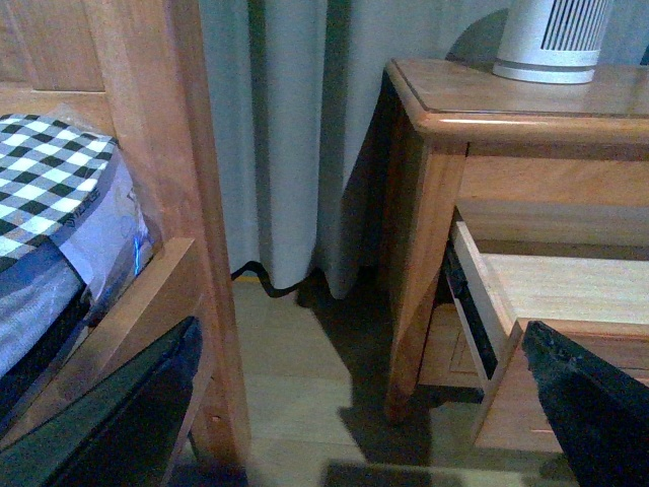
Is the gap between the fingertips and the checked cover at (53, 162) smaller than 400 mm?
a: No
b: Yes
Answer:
b
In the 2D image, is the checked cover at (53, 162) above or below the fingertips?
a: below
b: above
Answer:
b
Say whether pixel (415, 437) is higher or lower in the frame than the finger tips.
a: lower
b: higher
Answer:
a
